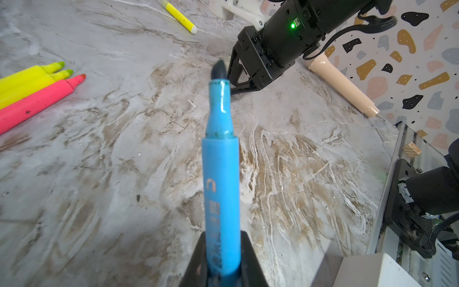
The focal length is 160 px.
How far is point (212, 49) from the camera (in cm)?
36.0
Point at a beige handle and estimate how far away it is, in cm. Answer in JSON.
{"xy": [321, 66], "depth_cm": 44.0}
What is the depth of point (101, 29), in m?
0.28
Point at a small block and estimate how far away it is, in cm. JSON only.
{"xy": [410, 148], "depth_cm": 39.3}
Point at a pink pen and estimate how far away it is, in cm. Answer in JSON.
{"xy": [58, 91], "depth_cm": 18.2}
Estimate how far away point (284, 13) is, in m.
0.18
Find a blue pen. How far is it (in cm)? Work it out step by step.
Position in the image: (220, 142)
Endpoints: (203, 173), (239, 172)
Apparent size = √((239 - 203)² + (173 - 172)²) = 36 px
Actual size ≈ 1.4 cm
Depth = focal length × actual size / apparent size = 160 × 1.4 / 36 = 6.2 cm
